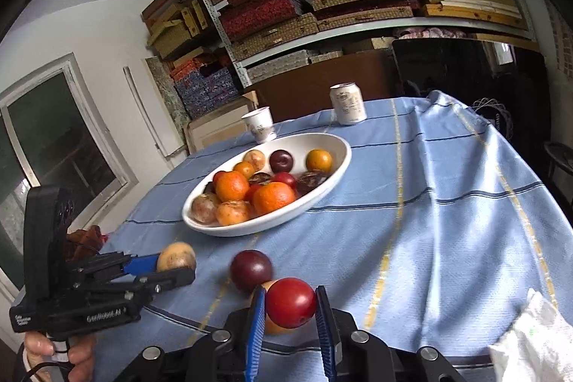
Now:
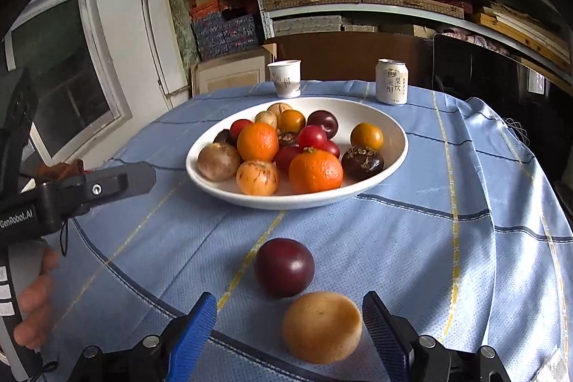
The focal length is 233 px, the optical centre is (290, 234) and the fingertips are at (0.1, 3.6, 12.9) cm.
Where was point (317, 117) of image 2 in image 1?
[275, 157]
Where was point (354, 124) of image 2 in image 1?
[306, 153]
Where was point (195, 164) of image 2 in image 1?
[189, 213]
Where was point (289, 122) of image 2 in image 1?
[258, 165]
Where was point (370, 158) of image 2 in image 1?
[315, 177]
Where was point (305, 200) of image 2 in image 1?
[264, 220]
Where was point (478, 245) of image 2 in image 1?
[414, 220]
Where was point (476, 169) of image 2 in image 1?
[421, 156]
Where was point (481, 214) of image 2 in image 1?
[422, 194]
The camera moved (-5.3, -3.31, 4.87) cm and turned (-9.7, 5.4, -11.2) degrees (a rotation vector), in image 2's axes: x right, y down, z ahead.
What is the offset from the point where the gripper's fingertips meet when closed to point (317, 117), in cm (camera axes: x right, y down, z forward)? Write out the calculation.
Match in image 1: (275, 157)
Lens distortion: significant, but it mostly cancels in the depth
With the camera's turn undone = (275, 157) rotated by (9.7, -5.4, 11.2) degrees = (272, 106)
Disparity in x = 272 - 317 = -45 px
Pixels from centre = 272 - 290 = -18 px
Depth = (focal length · move right - pixels from centre · move ahead) / disparity = (233 · (-5.3) - (-18) · 4.87) / (-45) = (-1234.9 - (-87.66)) / (-45) = -1147.24 / (-45) = 25.5 cm
Right of the camera ≈ 3.2 cm
Down from the camera ≈ -14.1 cm
From the fingertips = (right, down, depth) - fingertips = (3.2, -14.1, 25.5) - (0.1, 3.6, 12.9) = (3.1, -17.7, 12.6) cm
Would closing now pinch that exact spot? no
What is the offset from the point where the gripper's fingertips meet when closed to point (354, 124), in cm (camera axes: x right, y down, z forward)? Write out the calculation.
Match in image 1: (306, 153)
Lens distortion: too large to triangulate
Estimated depth ≈ 29.2 cm
Right of the camera ≈ 9.0 cm
Down from the camera ≈ -15.4 cm
From the fingertips = (right, down, depth) - fingertips = (9.0, -15.4, 29.2) - (0.1, 3.6, 12.9) = (8.9, -19.0, 16.3) cm
Would closing now pinch that exact spot? no
